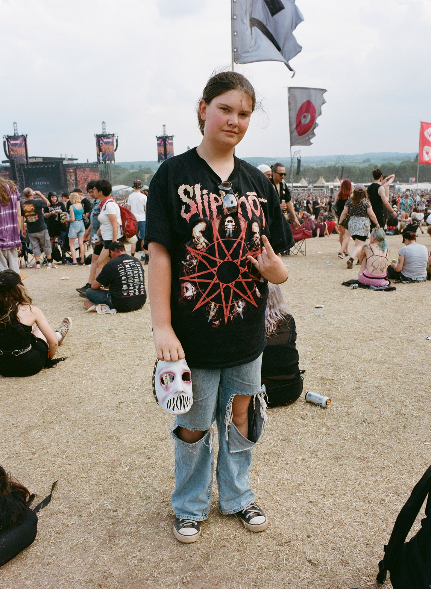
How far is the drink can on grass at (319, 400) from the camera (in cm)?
334.2
